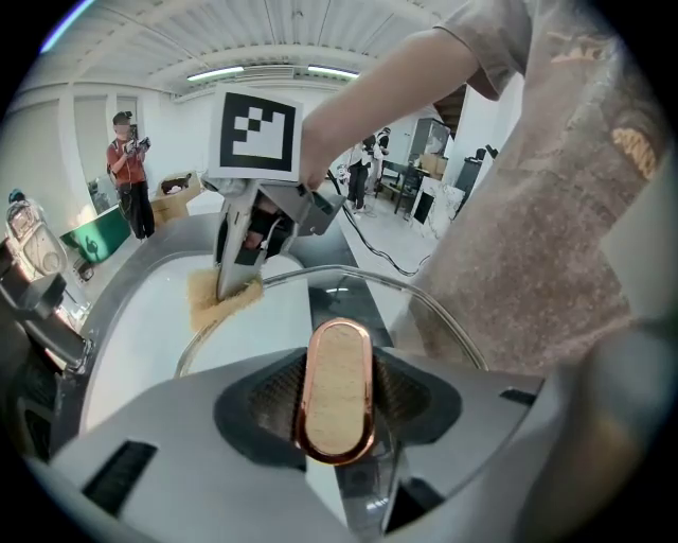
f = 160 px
In this image, the depth of the spot at [213, 334] is roughly 13.9 cm.
The photo places the spot at [311, 150] at a depth of 13.0 cm.
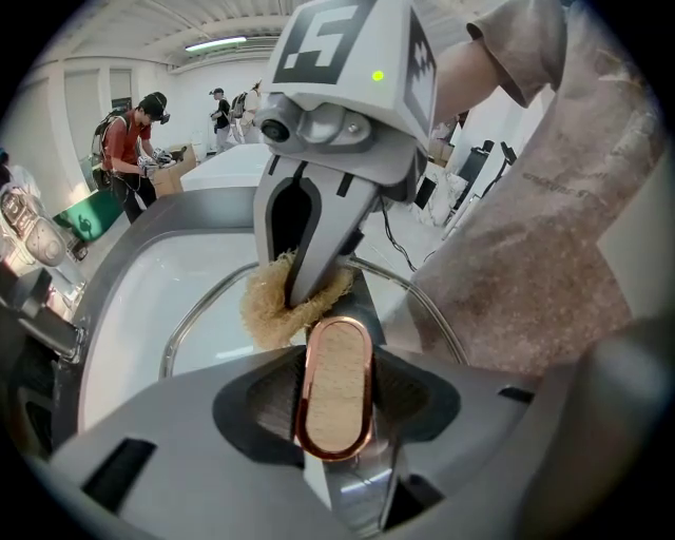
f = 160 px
In this image, the depth of the spot at [409, 246] is roughly 178.7 cm.
The photo places the scrubber at [275, 306] at a depth of 10.1 cm.
